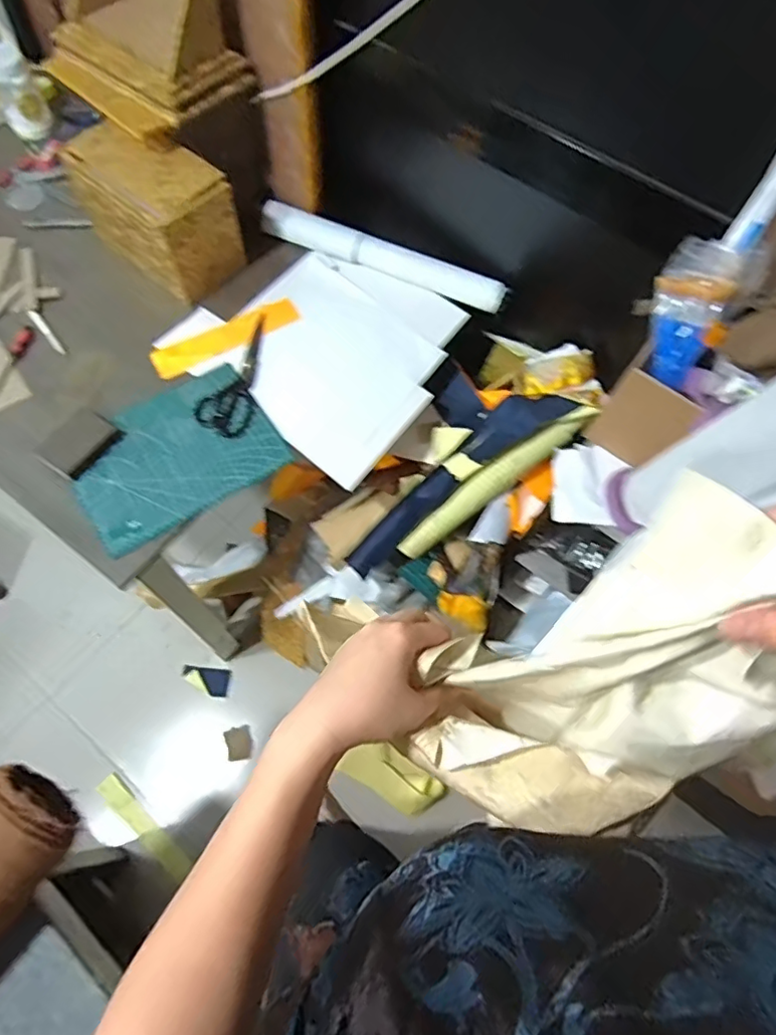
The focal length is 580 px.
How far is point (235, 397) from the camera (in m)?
0.929
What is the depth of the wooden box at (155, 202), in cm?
95.9
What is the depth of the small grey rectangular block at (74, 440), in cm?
85.8
